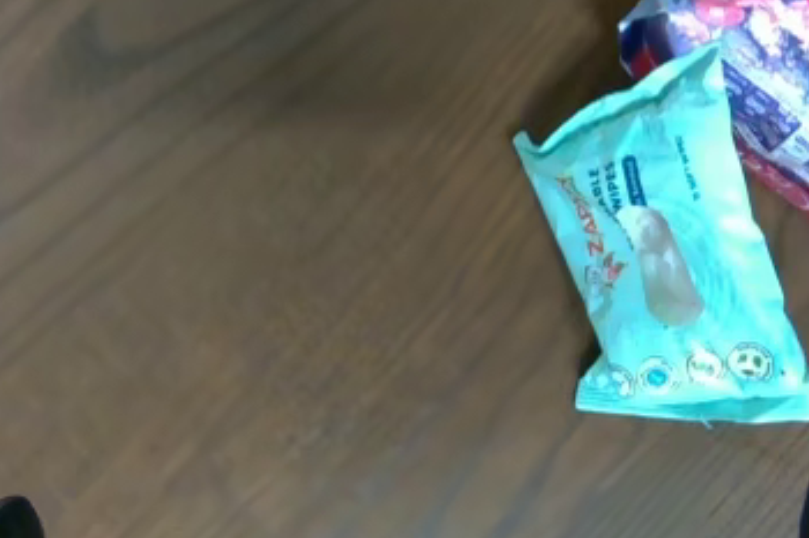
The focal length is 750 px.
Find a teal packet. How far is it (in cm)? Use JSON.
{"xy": [636, 172], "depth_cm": 25.1}
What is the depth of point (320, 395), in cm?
29.2
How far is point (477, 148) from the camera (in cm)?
29.9
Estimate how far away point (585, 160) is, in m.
0.266
